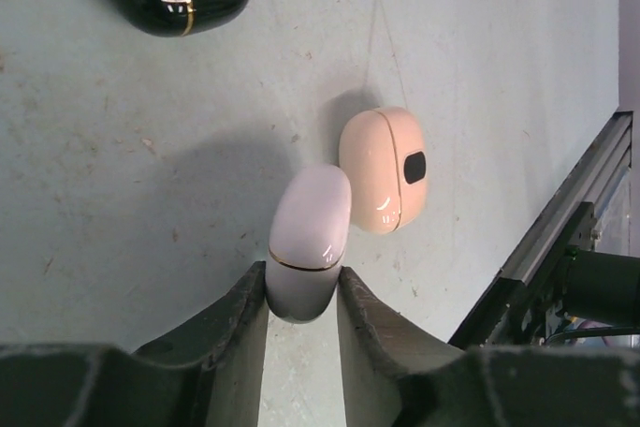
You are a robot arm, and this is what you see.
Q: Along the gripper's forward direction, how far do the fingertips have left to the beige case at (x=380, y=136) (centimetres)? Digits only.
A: 4.7
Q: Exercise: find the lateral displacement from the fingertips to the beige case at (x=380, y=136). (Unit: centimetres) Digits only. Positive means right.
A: 3.1
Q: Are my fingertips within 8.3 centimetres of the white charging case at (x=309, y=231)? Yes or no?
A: yes
